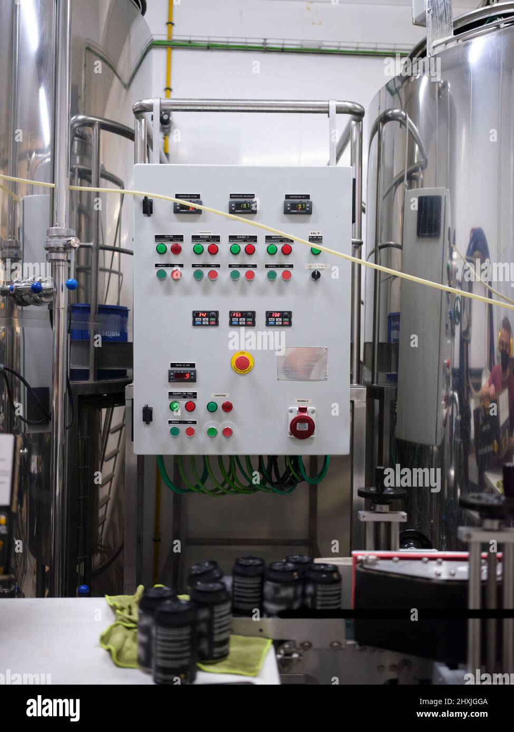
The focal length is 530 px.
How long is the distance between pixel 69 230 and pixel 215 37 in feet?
5.91

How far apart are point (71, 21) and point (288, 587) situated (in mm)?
1823

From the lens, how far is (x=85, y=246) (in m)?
2.02

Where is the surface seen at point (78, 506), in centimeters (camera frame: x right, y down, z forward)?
(-68, 53, 203)

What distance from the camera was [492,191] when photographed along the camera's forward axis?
5.83 ft

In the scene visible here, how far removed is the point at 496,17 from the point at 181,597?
213 centimetres

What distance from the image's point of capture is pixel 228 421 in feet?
6.07

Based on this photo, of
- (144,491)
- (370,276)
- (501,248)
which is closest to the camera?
(501,248)

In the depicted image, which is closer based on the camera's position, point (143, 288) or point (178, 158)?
point (143, 288)

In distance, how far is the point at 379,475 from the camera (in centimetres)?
112

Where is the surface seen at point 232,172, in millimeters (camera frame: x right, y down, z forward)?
(-83, -659, 1821)

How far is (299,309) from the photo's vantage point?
184 cm

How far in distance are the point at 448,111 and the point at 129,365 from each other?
5.15 feet

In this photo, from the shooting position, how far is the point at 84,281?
2027 mm

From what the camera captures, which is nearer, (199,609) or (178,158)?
(199,609)

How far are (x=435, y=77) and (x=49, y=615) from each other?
79.1 inches

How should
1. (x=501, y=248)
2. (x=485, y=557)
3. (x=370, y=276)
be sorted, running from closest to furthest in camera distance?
(x=485, y=557) → (x=501, y=248) → (x=370, y=276)

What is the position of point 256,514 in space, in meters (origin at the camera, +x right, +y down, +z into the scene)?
(0.00, 0.82, 2.95)

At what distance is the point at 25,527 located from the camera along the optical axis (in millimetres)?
1820

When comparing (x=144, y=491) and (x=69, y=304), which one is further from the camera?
(x=144, y=491)

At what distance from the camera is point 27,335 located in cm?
182

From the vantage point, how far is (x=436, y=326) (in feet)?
6.15

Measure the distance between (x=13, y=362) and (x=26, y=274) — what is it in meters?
0.30
